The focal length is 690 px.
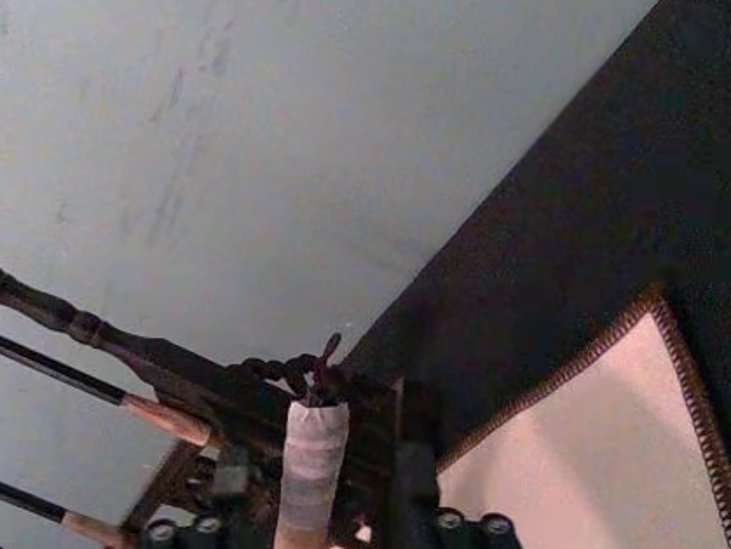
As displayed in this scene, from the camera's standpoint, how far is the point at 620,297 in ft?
0.829

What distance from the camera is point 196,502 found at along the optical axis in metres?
0.338

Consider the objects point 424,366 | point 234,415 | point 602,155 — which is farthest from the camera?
point 424,366

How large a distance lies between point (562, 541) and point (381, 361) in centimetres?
22.1

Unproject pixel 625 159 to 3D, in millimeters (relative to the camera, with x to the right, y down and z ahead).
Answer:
(103, -46, 284)

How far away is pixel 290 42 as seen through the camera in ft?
1.135

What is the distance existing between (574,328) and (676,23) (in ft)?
0.443

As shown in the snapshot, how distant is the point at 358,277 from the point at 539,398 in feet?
0.692

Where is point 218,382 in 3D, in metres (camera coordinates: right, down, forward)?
(-0.059, 0.044, 0.273)

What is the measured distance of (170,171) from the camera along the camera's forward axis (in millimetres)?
407

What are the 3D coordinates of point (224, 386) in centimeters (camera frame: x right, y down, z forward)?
(-5.7, 4.5, 27.3)

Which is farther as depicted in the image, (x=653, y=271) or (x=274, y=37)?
(x=274, y=37)

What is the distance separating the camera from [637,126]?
287mm

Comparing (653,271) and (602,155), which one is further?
(602,155)

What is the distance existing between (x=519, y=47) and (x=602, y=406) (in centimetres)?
18.9

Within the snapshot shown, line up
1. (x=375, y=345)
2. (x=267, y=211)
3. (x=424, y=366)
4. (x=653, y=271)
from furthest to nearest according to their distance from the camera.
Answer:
1. (x=375, y=345)
2. (x=267, y=211)
3. (x=424, y=366)
4. (x=653, y=271)

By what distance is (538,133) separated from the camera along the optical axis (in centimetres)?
37.0

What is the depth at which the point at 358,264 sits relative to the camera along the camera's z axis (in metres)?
0.446

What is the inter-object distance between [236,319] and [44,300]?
0.242 metres

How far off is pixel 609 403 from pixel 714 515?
0.172ft

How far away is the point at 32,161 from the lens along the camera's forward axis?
0.409m

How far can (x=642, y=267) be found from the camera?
0.248 meters

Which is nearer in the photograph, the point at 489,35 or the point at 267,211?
the point at 489,35
